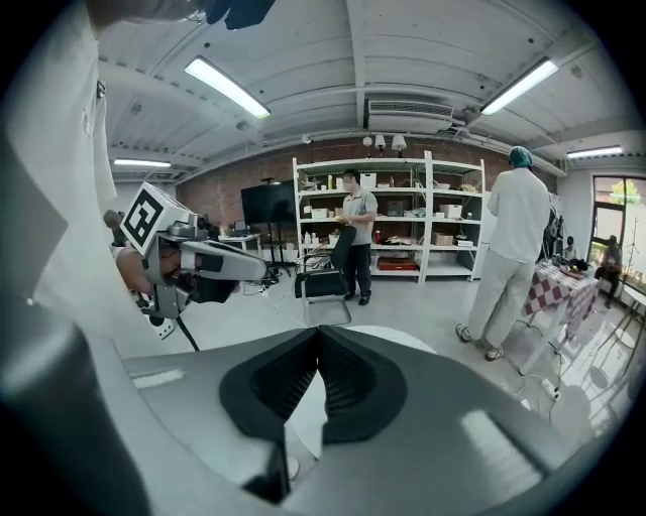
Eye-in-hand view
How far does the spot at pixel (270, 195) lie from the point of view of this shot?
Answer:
Approx. 3.01m
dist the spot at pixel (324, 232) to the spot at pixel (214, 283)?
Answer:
Approx. 3.05m
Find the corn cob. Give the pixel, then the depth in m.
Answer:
Not in view
